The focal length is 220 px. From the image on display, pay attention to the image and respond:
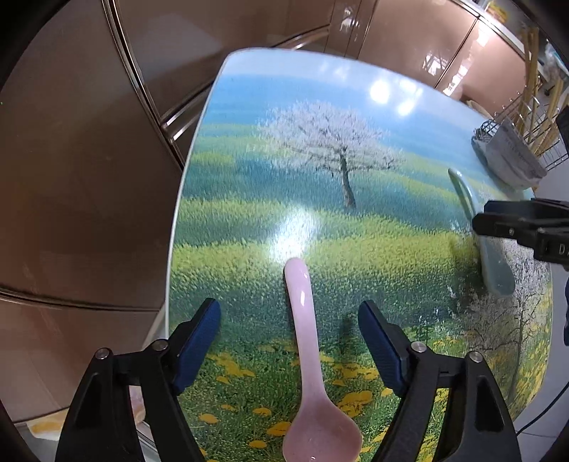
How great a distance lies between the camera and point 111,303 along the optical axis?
0.264 metres

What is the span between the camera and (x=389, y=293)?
141 millimetres

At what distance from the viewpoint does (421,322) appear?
13.7 cm

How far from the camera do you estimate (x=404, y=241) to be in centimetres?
15.4

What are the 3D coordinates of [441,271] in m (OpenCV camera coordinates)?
(0.127, 0.025, 0.150)

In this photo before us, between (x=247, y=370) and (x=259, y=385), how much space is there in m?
0.013

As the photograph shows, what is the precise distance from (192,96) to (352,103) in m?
0.205

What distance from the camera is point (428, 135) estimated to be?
0.196 metres

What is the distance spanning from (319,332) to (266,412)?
0.067 meters

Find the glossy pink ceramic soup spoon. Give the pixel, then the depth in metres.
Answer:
[313,373], 0.111 metres

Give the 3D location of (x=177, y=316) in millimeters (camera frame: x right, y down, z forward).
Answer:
(-72, 48, 123)

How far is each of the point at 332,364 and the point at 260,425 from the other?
0.066m

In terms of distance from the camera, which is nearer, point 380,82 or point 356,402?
point 356,402

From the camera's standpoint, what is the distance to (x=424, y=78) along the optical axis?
2.421 ft

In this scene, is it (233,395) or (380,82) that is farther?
(380,82)

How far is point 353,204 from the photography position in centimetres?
15.7

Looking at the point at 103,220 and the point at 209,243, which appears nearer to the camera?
the point at 209,243

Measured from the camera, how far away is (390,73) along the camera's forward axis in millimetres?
233
